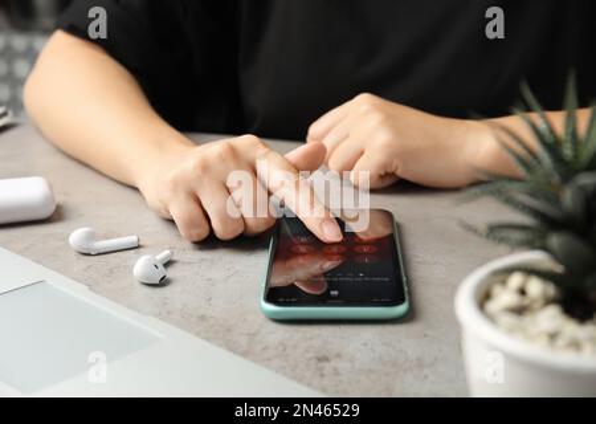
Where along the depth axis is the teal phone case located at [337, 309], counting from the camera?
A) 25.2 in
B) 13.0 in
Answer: A)
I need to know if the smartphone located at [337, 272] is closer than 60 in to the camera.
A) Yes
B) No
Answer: A)
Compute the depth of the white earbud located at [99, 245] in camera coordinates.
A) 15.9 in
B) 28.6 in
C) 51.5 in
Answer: B)
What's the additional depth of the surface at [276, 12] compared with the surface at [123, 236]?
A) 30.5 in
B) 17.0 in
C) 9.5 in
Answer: C)
